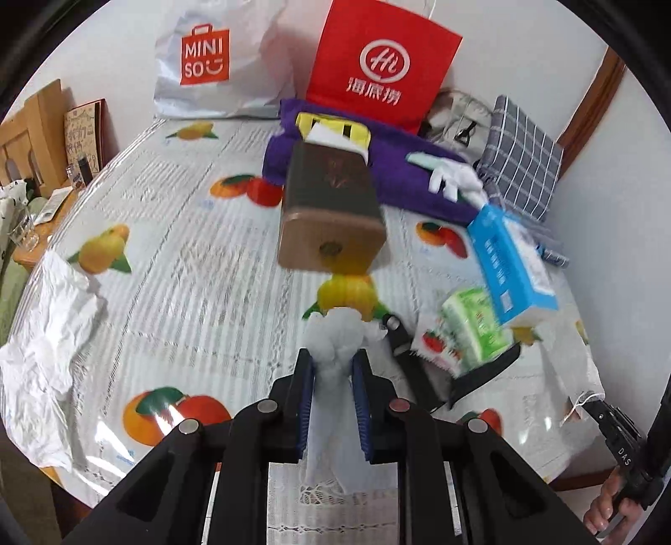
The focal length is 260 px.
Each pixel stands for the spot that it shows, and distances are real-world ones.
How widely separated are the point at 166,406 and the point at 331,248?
171 millimetres

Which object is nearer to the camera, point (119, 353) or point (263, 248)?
point (119, 353)

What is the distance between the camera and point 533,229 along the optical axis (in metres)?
0.400

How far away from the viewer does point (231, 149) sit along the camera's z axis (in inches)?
11.61

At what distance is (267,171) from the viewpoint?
0.261m

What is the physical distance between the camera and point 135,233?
19.5 cm

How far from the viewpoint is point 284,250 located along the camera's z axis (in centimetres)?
20.0

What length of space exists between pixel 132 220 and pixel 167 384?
175mm

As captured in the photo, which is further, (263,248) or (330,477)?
(263,248)

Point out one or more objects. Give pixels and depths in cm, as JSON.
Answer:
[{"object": "crumpled white tissue", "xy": [336, 336], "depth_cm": 11.8}]

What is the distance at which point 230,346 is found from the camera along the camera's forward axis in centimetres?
17.3

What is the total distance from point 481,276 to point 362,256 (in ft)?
0.615

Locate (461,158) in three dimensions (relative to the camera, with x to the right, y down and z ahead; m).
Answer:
(0.263, -0.268, 0.422)

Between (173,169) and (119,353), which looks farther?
(173,169)

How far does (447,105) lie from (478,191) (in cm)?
23.4

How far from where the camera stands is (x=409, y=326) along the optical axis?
225 mm

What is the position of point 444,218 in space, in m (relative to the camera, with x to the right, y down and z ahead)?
(0.157, -0.101, 0.322)

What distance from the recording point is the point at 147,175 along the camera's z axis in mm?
236
